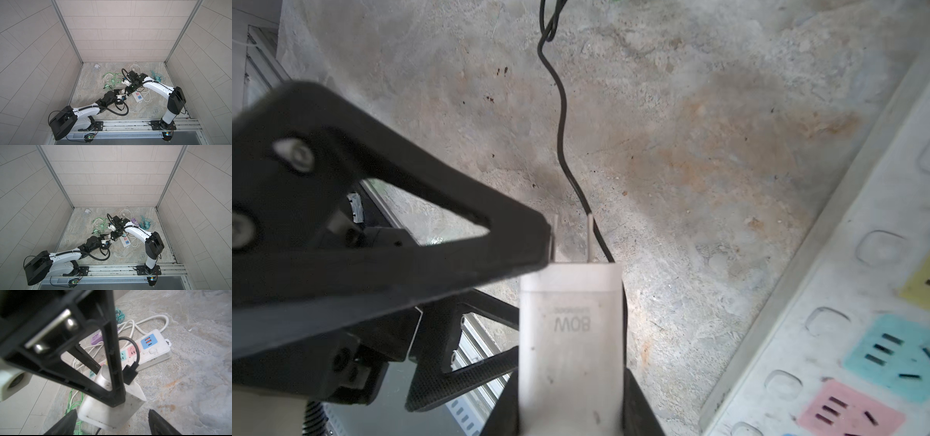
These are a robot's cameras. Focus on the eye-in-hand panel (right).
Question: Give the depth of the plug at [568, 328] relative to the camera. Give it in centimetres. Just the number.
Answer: 7.2

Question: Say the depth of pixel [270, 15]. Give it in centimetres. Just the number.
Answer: 39.6

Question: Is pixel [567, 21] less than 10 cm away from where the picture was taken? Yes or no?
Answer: no

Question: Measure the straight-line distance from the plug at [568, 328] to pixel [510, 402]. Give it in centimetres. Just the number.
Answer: 2.8

